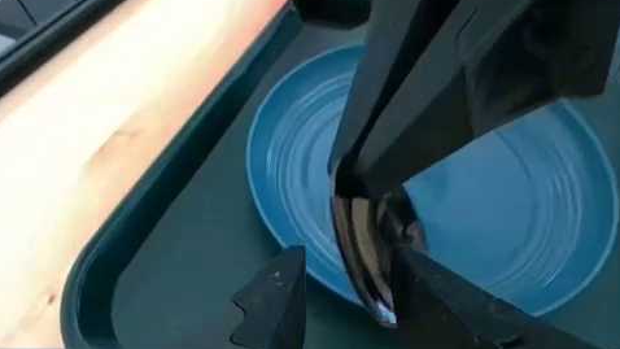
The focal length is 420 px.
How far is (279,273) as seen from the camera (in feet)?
0.282

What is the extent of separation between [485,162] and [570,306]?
12.5cm

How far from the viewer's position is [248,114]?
14.94 inches

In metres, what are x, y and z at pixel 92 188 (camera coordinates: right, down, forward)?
(-0.170, 0.011, 0.326)

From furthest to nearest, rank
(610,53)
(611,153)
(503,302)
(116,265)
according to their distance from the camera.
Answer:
(611,153)
(116,265)
(610,53)
(503,302)

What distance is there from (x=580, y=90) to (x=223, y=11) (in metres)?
0.424

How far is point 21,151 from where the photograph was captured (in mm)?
345

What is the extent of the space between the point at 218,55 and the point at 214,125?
0.348ft

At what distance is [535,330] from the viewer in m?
0.062

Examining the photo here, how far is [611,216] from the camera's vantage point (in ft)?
0.947

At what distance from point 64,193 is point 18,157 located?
5.8 centimetres

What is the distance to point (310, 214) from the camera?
305 mm

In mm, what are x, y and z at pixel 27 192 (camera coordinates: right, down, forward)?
(-218, 14, 321)

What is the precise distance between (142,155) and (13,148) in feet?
0.348

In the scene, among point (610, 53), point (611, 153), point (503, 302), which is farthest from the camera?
point (611, 153)

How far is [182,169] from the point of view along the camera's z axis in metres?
0.330

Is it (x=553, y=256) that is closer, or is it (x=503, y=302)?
(x=503, y=302)

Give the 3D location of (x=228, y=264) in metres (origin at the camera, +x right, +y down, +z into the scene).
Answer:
(-0.057, 0.062, 0.290)

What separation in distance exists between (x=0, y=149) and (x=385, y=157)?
13.99 inches

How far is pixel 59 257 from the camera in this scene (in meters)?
0.289

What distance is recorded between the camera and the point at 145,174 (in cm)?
31.5

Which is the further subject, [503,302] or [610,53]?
[610,53]
